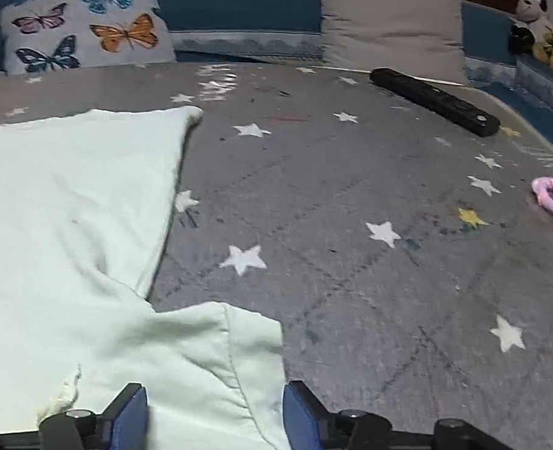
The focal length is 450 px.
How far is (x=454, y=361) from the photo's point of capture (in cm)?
19.6

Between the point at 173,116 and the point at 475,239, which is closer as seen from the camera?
the point at 475,239

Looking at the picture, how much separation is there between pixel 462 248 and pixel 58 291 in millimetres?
234

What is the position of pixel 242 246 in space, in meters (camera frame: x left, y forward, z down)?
(0.018, 0.251, 0.012)

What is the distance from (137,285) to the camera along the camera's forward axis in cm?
21.2

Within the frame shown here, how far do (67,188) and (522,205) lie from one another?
1.114ft

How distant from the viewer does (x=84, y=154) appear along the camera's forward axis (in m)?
0.32

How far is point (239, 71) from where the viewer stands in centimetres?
52.5

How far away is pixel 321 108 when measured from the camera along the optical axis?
43.7 centimetres

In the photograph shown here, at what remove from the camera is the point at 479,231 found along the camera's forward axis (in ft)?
0.95

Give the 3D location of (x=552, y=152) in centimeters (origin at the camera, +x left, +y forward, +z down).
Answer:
(-31.1, 44.1, -9.0)

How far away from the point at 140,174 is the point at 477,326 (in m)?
0.23

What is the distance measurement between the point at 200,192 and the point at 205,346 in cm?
15.2

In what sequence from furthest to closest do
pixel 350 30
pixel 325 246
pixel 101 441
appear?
pixel 350 30 > pixel 325 246 > pixel 101 441

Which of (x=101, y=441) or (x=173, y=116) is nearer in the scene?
(x=101, y=441)

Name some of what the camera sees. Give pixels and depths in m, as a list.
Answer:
- black remote (434, 109): 0.471 m
- butterfly pillow (86, 23): 1.432 m
- plain pillow (395, 23): 1.616 m

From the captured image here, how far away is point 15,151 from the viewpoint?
33.0cm

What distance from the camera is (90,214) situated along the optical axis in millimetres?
252
